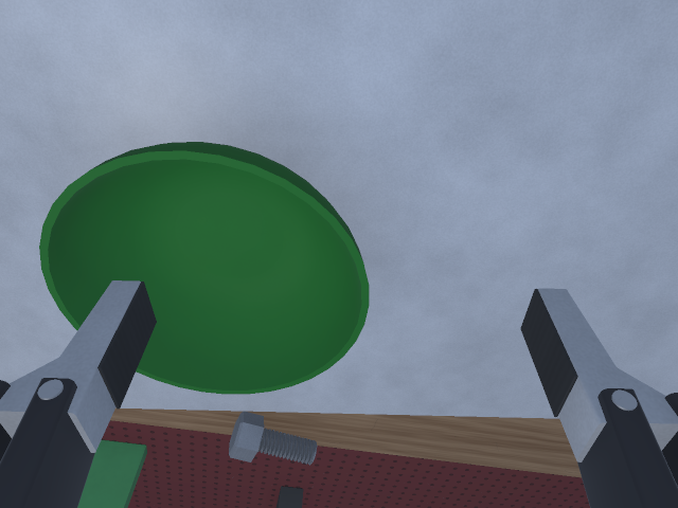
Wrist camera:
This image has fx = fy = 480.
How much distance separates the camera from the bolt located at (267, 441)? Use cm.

30.7 cm

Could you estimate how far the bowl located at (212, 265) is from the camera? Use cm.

23.2 cm

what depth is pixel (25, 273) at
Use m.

0.243 m

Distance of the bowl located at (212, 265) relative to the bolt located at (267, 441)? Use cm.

13.8 cm

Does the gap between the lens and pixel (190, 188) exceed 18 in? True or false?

false

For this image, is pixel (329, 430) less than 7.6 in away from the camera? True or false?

false

